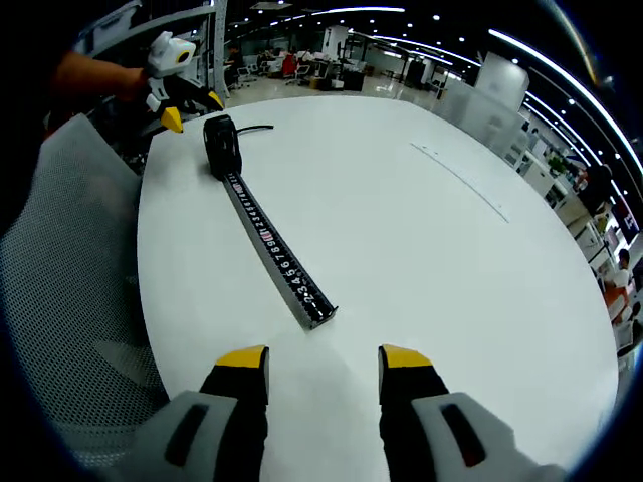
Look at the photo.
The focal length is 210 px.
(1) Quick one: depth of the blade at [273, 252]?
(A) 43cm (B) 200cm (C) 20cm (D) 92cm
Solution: (C)
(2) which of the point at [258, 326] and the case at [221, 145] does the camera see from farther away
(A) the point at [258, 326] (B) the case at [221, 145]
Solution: (B)
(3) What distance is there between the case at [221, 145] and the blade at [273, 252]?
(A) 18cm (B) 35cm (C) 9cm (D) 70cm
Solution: (A)
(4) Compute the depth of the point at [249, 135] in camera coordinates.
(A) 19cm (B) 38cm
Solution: (B)
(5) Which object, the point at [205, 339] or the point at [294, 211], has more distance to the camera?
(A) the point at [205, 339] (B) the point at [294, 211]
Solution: (B)
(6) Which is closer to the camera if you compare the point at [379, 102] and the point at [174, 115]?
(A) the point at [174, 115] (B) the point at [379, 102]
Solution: (A)
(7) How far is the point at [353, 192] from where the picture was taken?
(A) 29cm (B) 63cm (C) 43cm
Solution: (A)
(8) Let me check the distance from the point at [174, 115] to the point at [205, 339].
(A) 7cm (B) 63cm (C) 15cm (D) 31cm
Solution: (D)
